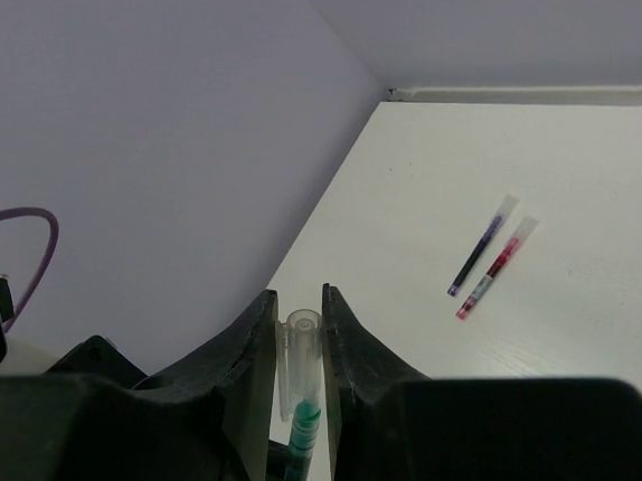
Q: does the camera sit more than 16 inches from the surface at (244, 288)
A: Yep
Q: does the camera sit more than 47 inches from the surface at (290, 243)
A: Nope
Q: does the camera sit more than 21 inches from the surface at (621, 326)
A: Nope
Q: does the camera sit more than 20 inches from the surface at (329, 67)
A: Yep
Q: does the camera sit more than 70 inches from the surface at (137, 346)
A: Nope
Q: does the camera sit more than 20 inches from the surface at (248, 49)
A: Yep
